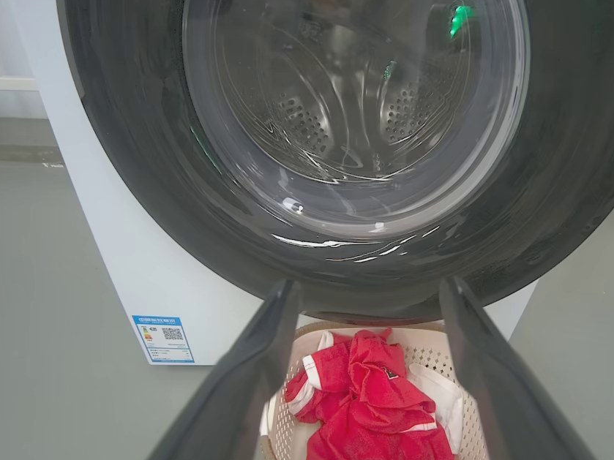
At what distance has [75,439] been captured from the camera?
0.48 meters

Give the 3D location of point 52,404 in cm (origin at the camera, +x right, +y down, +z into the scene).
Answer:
(-34.8, 24.0, 52.0)

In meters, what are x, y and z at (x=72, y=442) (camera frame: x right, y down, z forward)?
(-0.300, 0.274, 0.479)

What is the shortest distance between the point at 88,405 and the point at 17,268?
356 millimetres

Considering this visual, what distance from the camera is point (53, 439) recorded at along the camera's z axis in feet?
1.58

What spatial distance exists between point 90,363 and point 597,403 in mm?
852

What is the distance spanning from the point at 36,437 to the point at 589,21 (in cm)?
77.4

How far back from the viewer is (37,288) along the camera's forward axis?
692 mm

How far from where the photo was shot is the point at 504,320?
473mm

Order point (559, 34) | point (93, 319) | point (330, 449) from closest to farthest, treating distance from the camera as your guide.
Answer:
1. point (559, 34)
2. point (330, 449)
3. point (93, 319)

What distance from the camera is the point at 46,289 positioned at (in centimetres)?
69.3

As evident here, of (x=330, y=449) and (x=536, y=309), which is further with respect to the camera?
(x=536, y=309)

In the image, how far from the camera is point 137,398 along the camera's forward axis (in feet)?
1.74

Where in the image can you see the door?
[121, 157]

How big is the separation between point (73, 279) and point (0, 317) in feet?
0.39

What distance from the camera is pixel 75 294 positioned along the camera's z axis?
68.6cm

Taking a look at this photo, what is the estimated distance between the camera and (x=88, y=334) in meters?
0.62

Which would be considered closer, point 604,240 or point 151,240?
point 151,240
